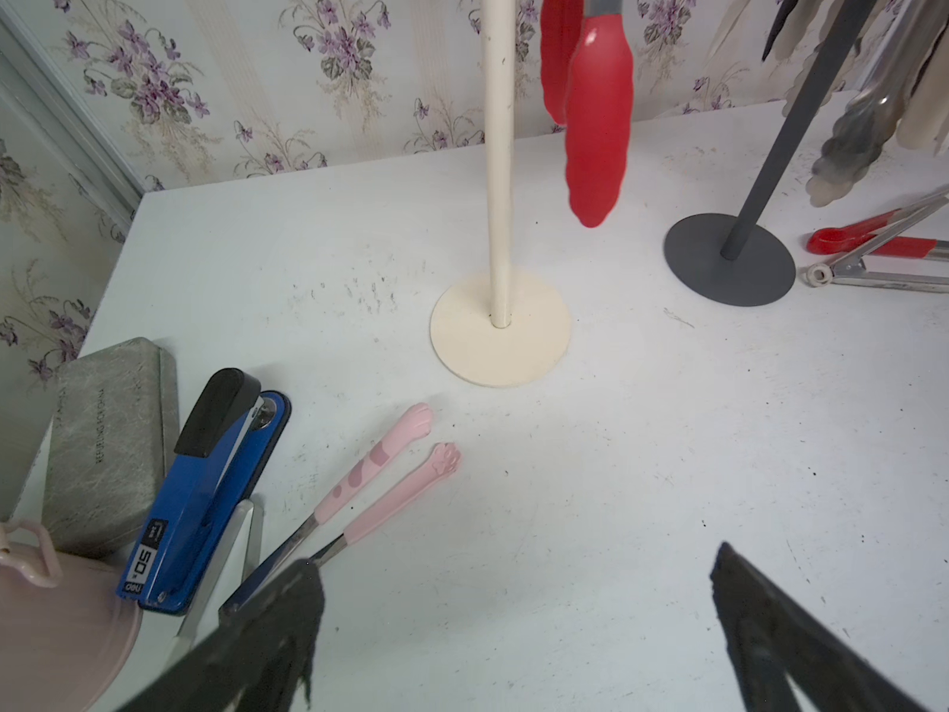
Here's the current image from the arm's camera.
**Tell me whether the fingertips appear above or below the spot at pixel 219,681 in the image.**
In the image, the fingertips are above the spot at pixel 219,681.

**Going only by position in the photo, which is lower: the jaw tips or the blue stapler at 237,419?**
The jaw tips are lower in the photo.

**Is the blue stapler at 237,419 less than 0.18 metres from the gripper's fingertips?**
no

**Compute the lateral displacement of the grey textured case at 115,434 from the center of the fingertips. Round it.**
Taken left-right from the claw, the grey textured case at 115,434 is located 12 inches left.

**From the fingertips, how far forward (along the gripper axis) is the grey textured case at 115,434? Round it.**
Looking down the gripper's axis, the fingertips are behind the grey textured case at 115,434 by 7 inches.

